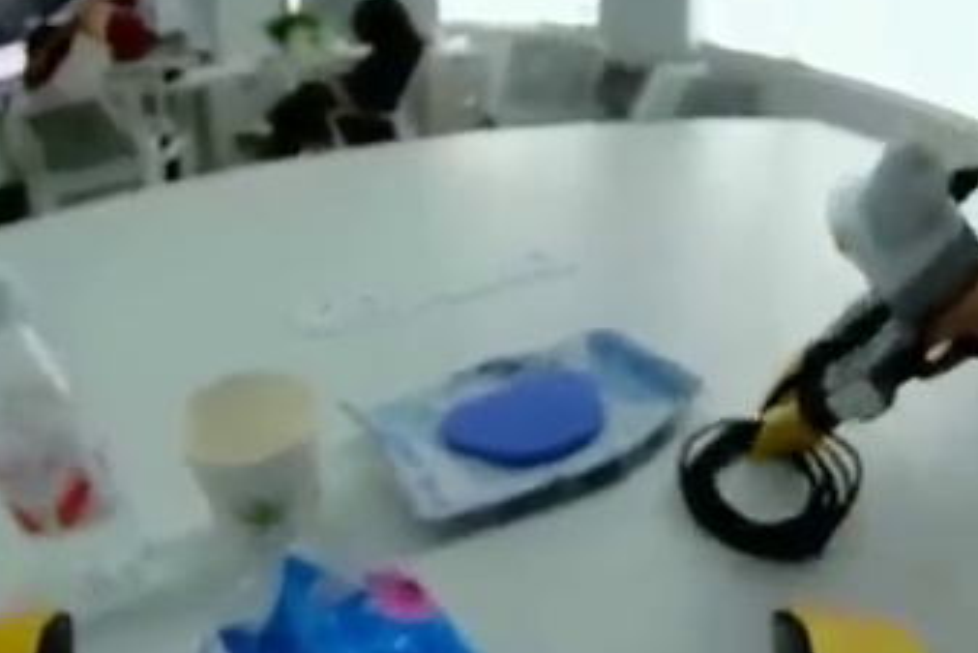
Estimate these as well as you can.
Estimate how far from the lens the paper cup @ [251, 430] is. I need it in m.
0.271 metres
What's the real length of the paper cup @ [251, 430], longest dimension, in m?
0.081 metres
The blue disc @ [547, 416] — depth, in m?
0.374 metres
